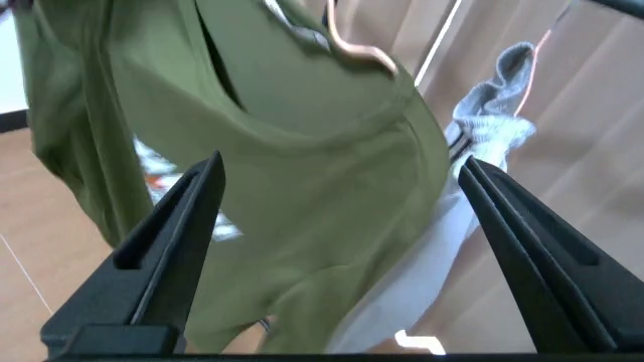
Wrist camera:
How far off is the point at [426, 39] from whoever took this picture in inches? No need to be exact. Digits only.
25
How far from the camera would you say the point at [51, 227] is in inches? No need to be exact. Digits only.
43
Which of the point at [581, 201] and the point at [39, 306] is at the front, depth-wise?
point at [581, 201]
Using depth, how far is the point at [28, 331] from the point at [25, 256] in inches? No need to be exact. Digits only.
10
